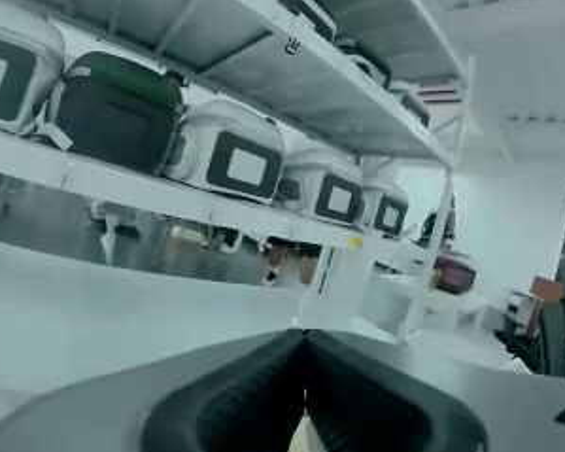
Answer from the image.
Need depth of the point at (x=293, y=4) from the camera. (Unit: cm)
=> Roughly 66.0 cm.
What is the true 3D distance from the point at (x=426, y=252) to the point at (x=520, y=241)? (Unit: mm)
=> Roughly 3921 mm in a straight line.
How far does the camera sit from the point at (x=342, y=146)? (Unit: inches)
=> The camera is 60.7 in from the point at (x=342, y=146).
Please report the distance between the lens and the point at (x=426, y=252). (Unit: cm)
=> Roughly 116.3 cm.
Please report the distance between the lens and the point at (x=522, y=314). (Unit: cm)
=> Close to 259.7 cm.
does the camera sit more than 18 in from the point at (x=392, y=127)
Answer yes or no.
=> yes
